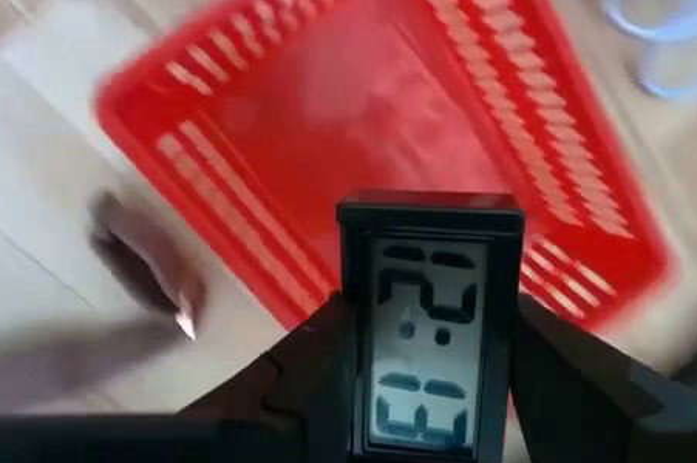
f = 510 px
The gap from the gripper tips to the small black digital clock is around 2.2 centimetres.
